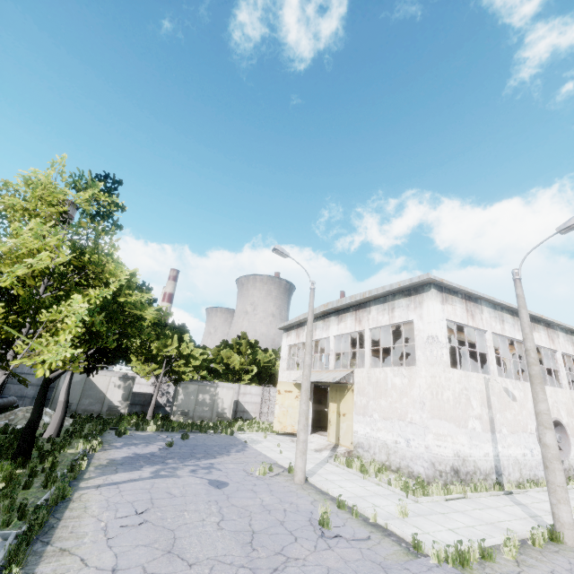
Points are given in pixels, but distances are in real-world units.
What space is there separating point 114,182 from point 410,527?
581 inches

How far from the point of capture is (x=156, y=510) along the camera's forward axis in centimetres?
807

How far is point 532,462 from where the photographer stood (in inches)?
620

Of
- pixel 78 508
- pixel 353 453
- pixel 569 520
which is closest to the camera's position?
pixel 78 508

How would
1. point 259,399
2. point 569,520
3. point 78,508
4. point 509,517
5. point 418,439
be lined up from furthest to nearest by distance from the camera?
point 259,399 > point 418,439 > point 509,517 > point 569,520 > point 78,508

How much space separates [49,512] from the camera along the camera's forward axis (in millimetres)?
7367

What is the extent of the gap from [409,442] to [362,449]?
3691 millimetres

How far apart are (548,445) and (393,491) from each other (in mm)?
5869

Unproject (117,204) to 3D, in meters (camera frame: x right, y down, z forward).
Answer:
(-5.91, -2.85, 9.98)

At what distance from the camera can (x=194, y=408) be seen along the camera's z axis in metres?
26.3

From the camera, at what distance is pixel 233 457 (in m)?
14.9

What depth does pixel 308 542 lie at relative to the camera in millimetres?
7199

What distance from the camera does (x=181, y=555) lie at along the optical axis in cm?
611

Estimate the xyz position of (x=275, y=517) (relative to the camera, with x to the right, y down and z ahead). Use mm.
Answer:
(-327, 6739, 8375)

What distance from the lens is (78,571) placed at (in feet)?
17.4

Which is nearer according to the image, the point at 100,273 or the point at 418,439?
the point at 100,273

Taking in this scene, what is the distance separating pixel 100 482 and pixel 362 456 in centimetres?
1251

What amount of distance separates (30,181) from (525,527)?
19.0m

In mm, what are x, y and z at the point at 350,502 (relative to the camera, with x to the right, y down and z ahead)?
(2167, 7392, 9836)

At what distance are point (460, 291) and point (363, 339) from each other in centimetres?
1746

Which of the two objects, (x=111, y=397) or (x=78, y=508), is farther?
(x=111, y=397)

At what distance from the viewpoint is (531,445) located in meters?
16.1

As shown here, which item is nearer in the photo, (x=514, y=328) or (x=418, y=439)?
(x=418, y=439)
